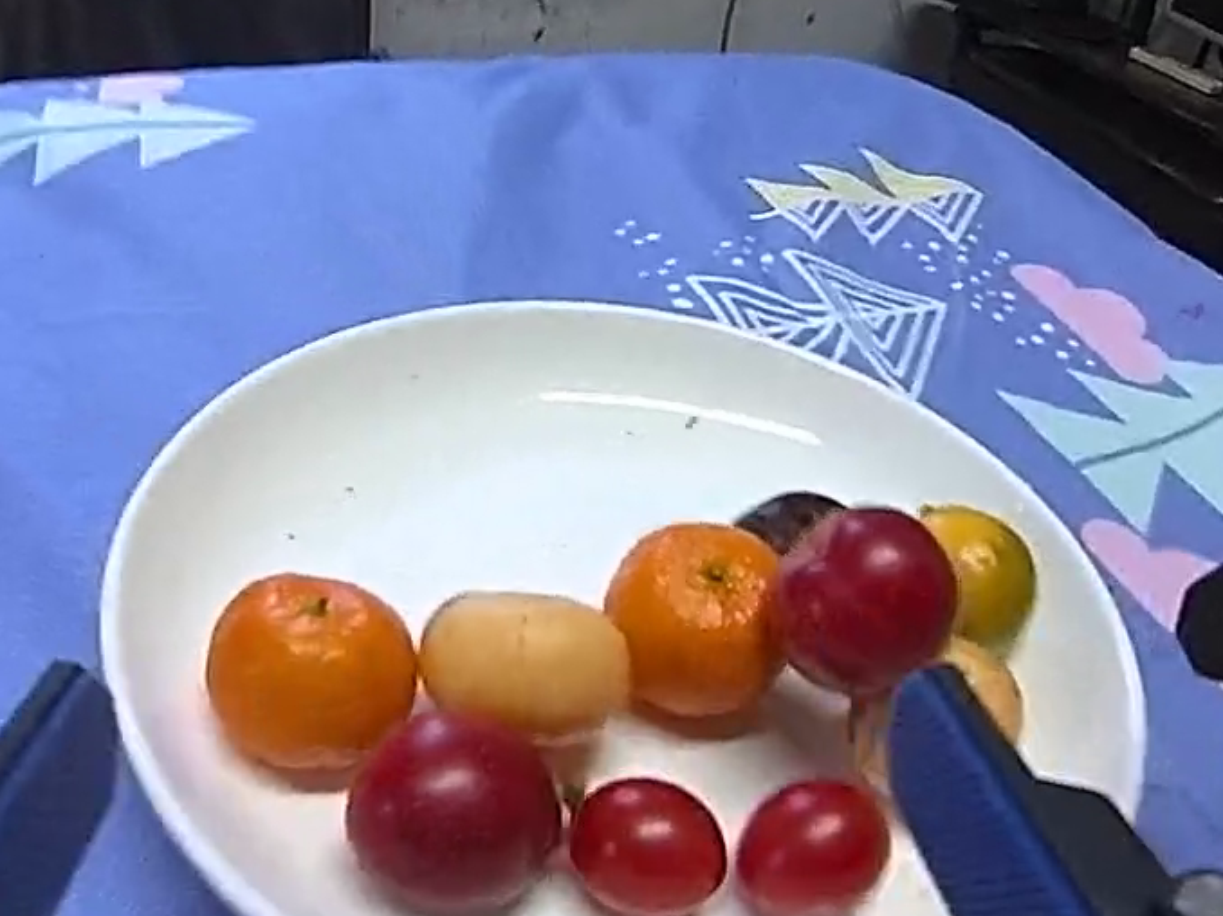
If the robot finishes with the orange located at (312, 662) and moves on to the small red tomato located at (814, 850), is its sideways motion in the image to the right or left?
Answer:
Right.
A cursor meant for the orange located at (312, 662) was placed on the small red tomato located at (814, 850) by mistake. Which direction, as seen in this photo, corrects it: left or right?
Answer:
Left.
If you crop this photo a little at a time from the bottom edge, which of the orange located at (312, 662) or the small red tomato located at (814, 850) gets cut off first?
Answer:
The small red tomato.
With a dark bar growing down from the image's top, would the small red tomato located at (814, 850) stay uncovered longer than the orange located at (312, 662)?
Answer:
Yes.
